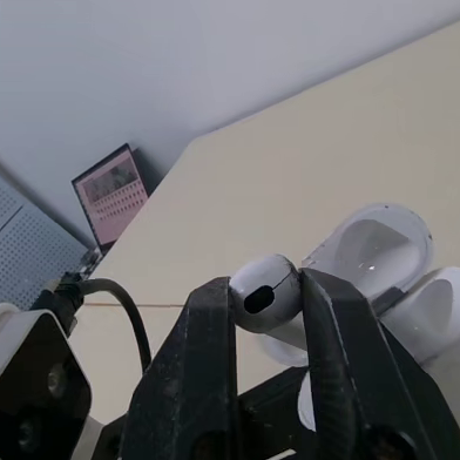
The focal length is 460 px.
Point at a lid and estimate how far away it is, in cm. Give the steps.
Location: (379, 250)
Edge pixels: (344, 223), (408, 288)
Size in pixels = sqrt((408 - 344)^2 + (288 - 223)^2) = 91 px
Physical size ≈ 2.0 cm
Depth = focal length * physical size / size in pixels = 460 * 2.0 / 91 = 10.1 cm
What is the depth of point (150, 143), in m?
1.01
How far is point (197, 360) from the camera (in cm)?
6.9
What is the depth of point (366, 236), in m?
0.10
